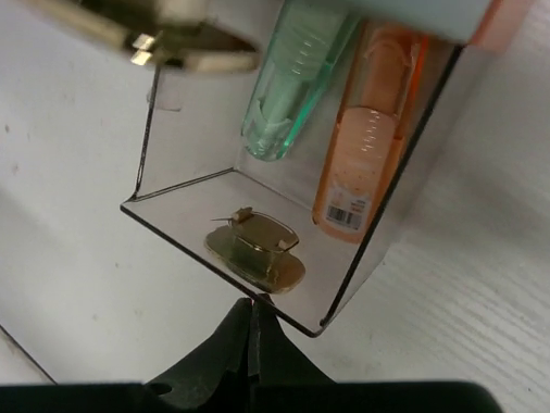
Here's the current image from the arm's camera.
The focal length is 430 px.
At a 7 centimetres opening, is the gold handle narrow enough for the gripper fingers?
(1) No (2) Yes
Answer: (2) Yes
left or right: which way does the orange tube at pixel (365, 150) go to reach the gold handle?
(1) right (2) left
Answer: (2) left
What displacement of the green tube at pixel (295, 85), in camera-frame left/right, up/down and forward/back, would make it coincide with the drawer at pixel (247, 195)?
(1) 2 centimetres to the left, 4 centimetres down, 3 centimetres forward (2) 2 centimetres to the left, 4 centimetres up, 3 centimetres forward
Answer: (1) 2 centimetres to the left, 4 centimetres down, 3 centimetres forward
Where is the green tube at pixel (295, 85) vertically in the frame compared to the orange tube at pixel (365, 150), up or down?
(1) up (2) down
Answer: (1) up
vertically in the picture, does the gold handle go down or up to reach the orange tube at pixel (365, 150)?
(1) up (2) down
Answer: (1) up
